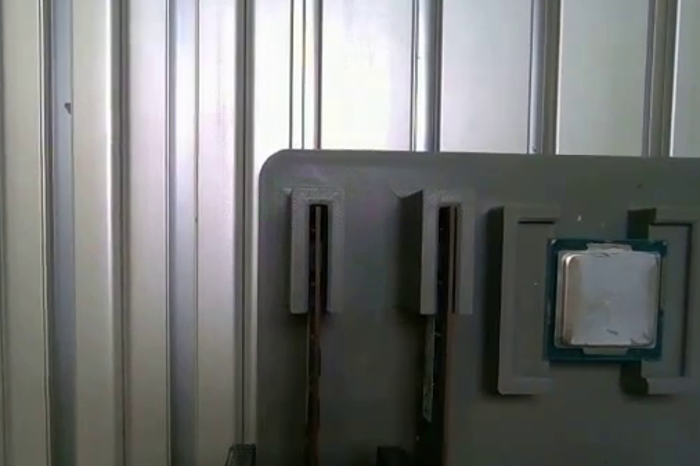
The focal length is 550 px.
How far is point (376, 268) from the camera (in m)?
0.172
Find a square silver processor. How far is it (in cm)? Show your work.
Position in the image: (608, 281)
Edge pixels: (556, 295), (658, 300)
Apparent size = sqrt((658 - 556)**2 + (300 - 295)**2) = 102 px
Physical size ~ 3.2 cm
Depth = focal length * physical size / apparent size = 550 * 3.2 / 102 = 17.3 cm
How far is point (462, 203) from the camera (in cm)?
15.1
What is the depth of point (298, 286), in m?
0.156
